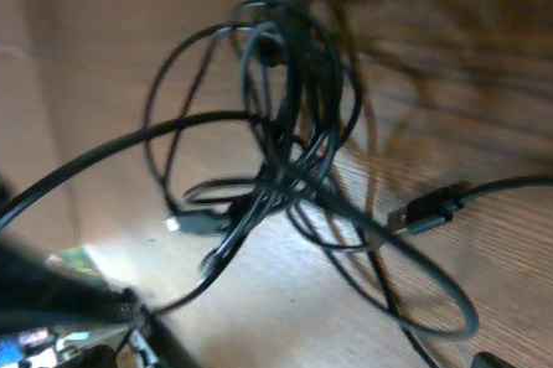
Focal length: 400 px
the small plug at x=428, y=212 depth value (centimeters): 16.1
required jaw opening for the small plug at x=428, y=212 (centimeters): 1.4
